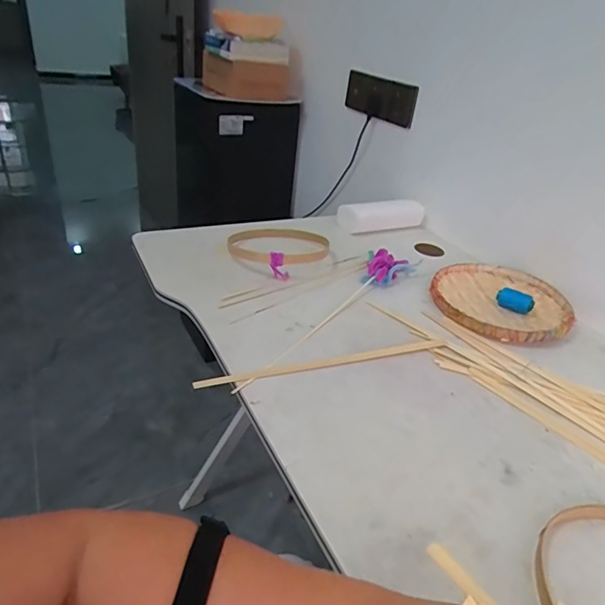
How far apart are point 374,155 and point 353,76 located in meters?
0.219

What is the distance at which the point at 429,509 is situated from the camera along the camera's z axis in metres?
0.415

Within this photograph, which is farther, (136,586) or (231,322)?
(231,322)

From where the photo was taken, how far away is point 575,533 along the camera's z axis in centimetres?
40.6

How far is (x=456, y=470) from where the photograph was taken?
0.454 m

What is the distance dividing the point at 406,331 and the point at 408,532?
1.011 feet

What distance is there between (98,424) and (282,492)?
62.0 cm

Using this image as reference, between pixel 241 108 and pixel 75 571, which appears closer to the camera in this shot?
pixel 75 571

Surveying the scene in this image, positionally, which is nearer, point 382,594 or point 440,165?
point 382,594

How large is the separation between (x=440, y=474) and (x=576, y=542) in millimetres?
121

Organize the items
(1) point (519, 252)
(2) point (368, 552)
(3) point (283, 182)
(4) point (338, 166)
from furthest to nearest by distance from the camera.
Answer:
1. (3) point (283, 182)
2. (4) point (338, 166)
3. (1) point (519, 252)
4. (2) point (368, 552)

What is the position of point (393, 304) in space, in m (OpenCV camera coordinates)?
(0.142, 0.003, 0.724)

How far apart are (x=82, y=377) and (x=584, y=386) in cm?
145.7

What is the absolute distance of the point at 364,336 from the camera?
626mm

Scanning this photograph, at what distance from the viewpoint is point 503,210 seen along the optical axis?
92.2cm

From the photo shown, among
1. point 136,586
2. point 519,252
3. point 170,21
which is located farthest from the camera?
point 170,21

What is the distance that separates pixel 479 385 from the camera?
1.894 ft

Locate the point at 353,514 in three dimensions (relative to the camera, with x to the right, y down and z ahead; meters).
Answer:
(0.045, 0.187, 0.407)

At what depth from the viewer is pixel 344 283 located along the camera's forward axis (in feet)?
2.495

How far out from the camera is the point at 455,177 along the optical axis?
39.78 inches

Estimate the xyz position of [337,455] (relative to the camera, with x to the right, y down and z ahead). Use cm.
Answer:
(3.5, 15.1, 45.7)

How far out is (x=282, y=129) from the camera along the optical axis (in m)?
1.410

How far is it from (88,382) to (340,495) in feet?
4.377
